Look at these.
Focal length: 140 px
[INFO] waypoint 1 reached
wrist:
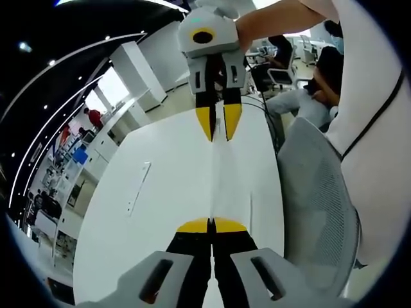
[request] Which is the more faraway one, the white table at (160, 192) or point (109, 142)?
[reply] Looking at the white table at (160, 192) and point (109, 142), the one further back is point (109, 142).
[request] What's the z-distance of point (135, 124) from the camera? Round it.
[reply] The camera sees point (135, 124) at a depth of 2.8 meters.
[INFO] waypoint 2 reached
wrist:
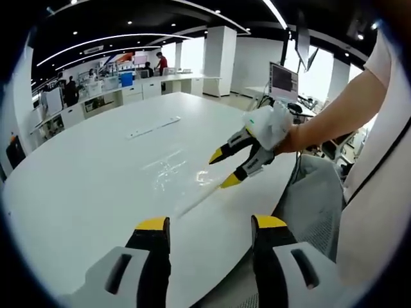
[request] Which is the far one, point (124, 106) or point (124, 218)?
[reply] Of point (124, 106) and point (124, 218), the one sitting further away is point (124, 106).
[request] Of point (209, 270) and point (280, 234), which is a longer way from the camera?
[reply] Out of point (209, 270) and point (280, 234), the one further from the camera is point (209, 270).
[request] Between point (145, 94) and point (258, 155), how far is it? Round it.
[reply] Measured point to point, point (258, 155) and point (145, 94) are 2.6 meters apart.
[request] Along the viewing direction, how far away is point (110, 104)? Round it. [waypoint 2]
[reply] The depth at point (110, 104) is 3.6 meters.
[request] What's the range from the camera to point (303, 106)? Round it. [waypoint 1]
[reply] Point (303, 106) is at a depth of 0.7 meters.
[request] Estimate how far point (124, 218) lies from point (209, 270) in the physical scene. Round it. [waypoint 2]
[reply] distance from point (209, 270) to point (124, 218) is roughly 0.2 meters
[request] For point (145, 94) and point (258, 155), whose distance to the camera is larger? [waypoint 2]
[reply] Measured from the camera, the farther of point (145, 94) and point (258, 155) is point (145, 94).
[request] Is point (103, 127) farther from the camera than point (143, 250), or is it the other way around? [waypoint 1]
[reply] Comparing point (103, 127) with point (143, 250), the object at greater depth is point (103, 127).
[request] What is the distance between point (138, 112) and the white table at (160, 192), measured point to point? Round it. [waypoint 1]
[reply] A string stretched from point (138, 112) to the white table at (160, 192) would measure 3.0 meters.
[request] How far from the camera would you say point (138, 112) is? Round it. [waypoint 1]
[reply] Measured from the camera, point (138, 112) is 2.9 meters away.
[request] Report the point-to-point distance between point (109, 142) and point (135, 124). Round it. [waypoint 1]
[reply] Point (109, 142) and point (135, 124) sit about 0.9 meters from each other.
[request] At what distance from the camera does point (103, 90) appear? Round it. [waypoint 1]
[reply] The range from the camera to point (103, 90) is 4.0 meters.
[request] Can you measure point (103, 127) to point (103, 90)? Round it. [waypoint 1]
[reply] The 3D distance between point (103, 127) and point (103, 90) comes to 2.5 meters.
